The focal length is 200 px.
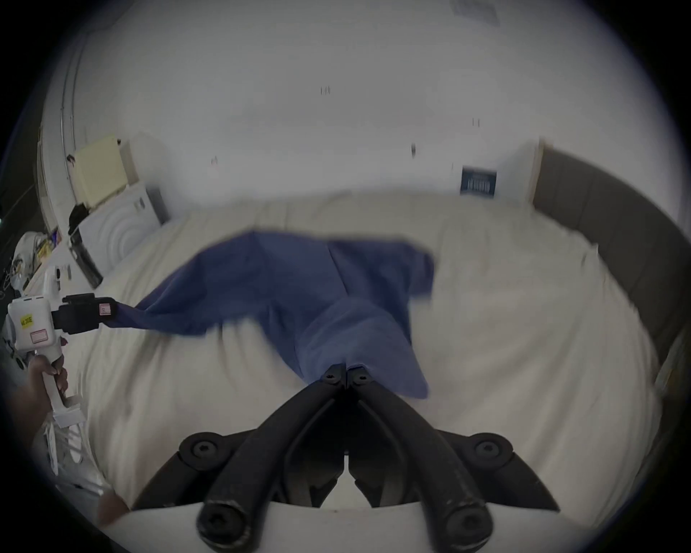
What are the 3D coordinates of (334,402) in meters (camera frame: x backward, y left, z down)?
(-0.076, 0.005, 0.053)

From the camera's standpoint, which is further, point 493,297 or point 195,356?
point 493,297

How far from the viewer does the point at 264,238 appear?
361 millimetres

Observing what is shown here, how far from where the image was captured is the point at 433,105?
55.6 centimetres

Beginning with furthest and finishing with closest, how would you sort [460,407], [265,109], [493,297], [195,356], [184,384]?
1. [265,109]
2. [493,297]
3. [195,356]
4. [184,384]
5. [460,407]

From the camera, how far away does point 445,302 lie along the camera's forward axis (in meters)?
0.292

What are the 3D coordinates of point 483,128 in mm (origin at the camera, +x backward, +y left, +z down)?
(-559, -565, -606)

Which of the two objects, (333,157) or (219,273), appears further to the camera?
(333,157)

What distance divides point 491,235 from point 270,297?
1.690 ft

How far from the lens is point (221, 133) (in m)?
0.715

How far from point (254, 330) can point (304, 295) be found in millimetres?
96

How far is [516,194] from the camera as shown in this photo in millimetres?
691

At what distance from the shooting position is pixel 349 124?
666 mm

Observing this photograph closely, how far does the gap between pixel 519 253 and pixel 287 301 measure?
494 mm

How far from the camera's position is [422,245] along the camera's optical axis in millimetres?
415

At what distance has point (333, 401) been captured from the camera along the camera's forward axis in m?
0.076

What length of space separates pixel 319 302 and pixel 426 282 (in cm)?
17.5

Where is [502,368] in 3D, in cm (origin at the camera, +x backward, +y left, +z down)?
(-19.3, -20.1, 11.7)

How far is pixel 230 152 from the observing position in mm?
779

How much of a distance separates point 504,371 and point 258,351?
0.332 meters

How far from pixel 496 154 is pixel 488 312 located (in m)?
0.797

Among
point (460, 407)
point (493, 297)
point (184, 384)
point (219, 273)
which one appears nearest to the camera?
point (460, 407)

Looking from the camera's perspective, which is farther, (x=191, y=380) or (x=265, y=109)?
(x=265, y=109)
